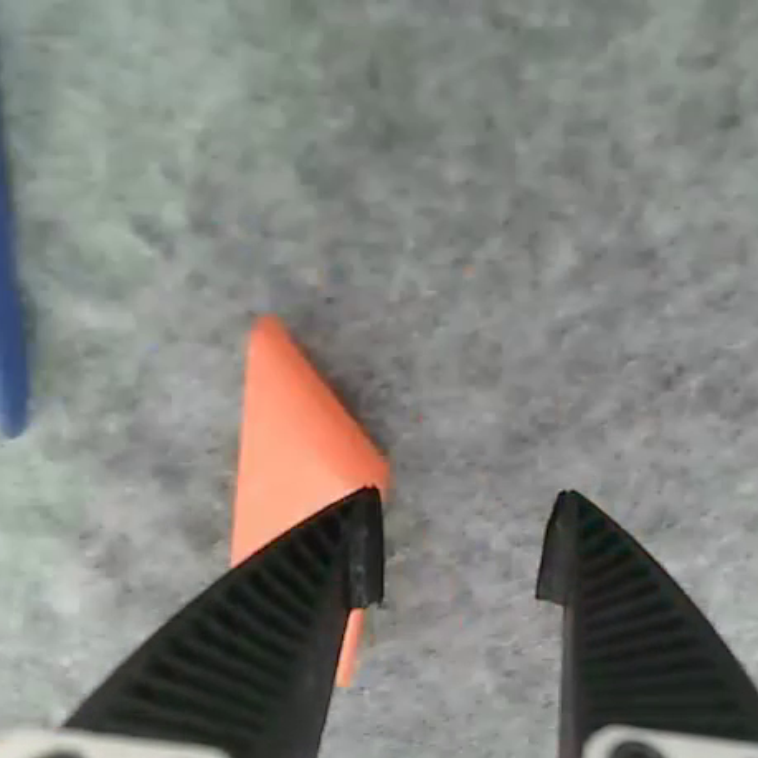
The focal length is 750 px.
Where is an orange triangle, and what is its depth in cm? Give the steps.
Position in the image: (293, 446)
Opposite edges: (241, 439), (378, 450)
Span in the image = sqrt((378 - 241)^2 + (450 - 439)^2) = 137 px
Actual span ≈ 2.4 cm
Depth = focal length * actual span / span in the image = 750 * 2.4 / 137 = 13.1 cm
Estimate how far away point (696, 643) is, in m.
0.091
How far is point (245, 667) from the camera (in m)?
0.088
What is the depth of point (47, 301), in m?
0.124
